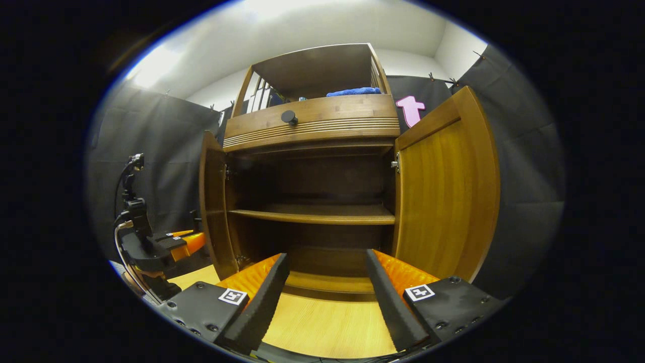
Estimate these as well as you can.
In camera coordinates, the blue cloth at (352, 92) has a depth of 42 centimetres.
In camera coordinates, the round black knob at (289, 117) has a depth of 38 centimetres.
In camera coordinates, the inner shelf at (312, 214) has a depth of 48 centimetres.
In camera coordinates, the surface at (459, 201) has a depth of 13 centimetres.
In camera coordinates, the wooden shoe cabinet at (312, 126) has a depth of 40 centimetres.
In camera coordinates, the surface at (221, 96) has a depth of 120 centimetres.
